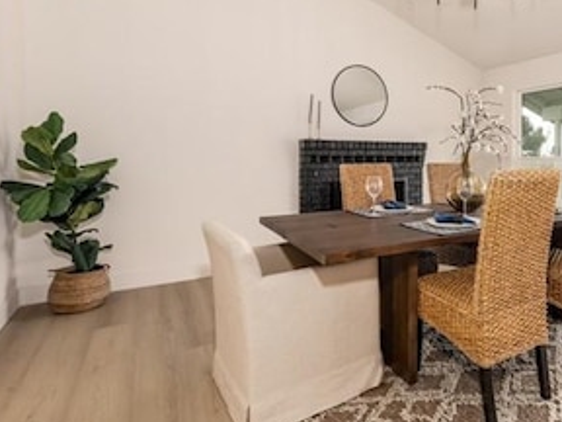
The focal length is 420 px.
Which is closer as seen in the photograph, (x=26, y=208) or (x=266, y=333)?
(x=266, y=333)

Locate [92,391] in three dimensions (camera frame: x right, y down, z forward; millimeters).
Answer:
(-751, 784, 2405)

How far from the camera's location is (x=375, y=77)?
14.3 ft

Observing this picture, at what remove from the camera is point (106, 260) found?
4.01m

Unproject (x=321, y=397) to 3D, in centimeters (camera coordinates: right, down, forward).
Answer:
(22, 78, 193)

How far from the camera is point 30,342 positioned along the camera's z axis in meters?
3.09

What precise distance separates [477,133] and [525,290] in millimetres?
887

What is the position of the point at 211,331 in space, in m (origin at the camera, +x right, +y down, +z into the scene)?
(-0.33, 0.71, 2.98)

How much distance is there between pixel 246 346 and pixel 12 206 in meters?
2.52

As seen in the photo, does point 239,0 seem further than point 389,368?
Yes

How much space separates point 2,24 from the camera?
3258 millimetres

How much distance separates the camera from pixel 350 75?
4.29 meters

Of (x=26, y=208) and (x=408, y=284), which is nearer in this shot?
(x=408, y=284)

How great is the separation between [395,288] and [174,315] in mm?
1762

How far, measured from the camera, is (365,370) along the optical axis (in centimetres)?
200

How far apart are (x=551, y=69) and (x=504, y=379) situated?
11.6 feet

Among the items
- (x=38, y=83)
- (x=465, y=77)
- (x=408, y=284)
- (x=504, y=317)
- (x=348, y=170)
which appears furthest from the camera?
(x=465, y=77)

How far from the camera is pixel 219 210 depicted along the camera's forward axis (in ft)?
13.6

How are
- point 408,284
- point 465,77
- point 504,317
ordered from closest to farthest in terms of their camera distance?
point 504,317 < point 408,284 < point 465,77

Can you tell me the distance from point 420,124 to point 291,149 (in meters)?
1.58

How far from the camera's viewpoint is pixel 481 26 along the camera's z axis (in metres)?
3.85

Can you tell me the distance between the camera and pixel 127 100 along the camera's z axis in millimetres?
3869

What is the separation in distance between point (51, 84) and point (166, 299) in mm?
1819
